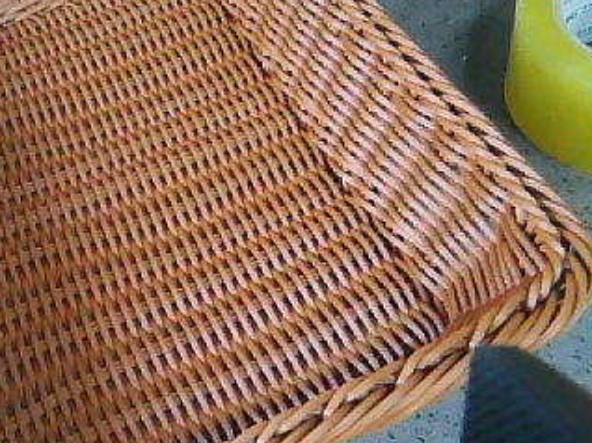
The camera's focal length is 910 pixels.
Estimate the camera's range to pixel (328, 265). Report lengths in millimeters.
approximately 356 millimeters
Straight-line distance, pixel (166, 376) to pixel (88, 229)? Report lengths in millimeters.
approximately 82 millimeters
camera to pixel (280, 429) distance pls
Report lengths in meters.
approximately 0.258 meters
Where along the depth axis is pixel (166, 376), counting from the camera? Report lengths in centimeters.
approximately 33.1 centimeters
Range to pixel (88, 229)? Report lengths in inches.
approximately 14.9 inches
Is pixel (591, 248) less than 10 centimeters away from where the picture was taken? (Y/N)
N
